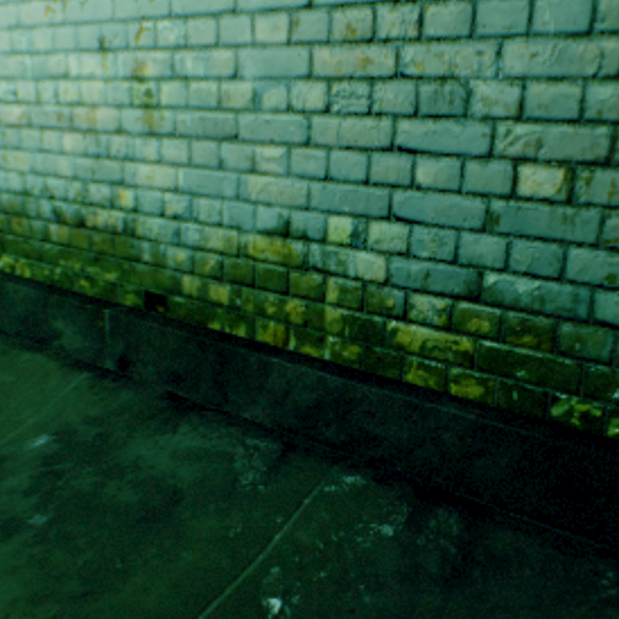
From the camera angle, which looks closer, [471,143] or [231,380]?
[471,143]

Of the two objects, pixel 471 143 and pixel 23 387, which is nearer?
pixel 471 143

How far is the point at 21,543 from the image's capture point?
220 cm

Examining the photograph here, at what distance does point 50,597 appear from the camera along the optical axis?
76.9 inches

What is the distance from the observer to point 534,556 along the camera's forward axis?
1600 mm

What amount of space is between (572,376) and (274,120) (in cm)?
121

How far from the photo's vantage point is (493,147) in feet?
5.94

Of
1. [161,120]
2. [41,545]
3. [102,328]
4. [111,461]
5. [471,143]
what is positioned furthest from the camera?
[102,328]

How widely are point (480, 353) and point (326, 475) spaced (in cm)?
56

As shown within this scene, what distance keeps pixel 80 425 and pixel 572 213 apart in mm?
1829

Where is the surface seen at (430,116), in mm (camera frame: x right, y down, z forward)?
(329, -501, 1932)

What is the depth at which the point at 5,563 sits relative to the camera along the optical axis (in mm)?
2120

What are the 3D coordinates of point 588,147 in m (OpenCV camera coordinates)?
(0.65, -0.37, 1.64)

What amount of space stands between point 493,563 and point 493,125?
1077mm

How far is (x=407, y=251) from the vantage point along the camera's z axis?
2039 mm

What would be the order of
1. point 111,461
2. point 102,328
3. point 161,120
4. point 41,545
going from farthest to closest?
point 102,328 → point 161,120 → point 111,461 → point 41,545

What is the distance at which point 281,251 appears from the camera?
239cm

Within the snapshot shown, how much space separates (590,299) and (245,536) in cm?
111

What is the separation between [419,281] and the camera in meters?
2.02

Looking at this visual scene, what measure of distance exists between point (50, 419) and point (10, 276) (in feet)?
3.42

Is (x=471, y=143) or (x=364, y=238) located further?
(x=364, y=238)

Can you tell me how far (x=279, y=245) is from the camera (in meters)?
2.39

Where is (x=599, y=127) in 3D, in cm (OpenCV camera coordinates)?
(67, -41, 161)
